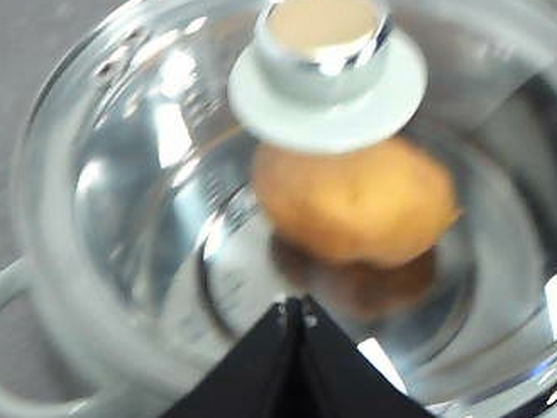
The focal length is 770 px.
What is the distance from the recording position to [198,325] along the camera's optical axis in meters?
0.345

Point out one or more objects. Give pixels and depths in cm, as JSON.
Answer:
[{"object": "lid", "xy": [325, 107], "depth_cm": 25.3}]

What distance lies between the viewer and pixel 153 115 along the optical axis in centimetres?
36.5

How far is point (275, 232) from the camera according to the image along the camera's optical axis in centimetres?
37.6

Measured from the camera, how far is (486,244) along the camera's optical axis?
0.353 metres

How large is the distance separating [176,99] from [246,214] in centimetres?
6.6

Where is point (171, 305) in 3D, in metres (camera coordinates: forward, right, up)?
(0.343, -0.047, -0.042)

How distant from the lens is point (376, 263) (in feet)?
1.126

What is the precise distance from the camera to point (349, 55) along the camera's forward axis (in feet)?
0.794

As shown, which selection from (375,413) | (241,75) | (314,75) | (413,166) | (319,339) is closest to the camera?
(375,413)

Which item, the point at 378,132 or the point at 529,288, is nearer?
the point at 378,132

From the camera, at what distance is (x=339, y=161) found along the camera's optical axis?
11.06 inches

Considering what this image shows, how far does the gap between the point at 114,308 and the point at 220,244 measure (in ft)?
0.362

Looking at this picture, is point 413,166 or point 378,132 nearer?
point 378,132

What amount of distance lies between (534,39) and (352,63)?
0.412 ft

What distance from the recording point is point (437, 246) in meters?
0.362

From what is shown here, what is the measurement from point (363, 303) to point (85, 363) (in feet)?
0.440

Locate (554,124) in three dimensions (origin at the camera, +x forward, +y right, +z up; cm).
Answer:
(32.2, 11.7, 3.6)
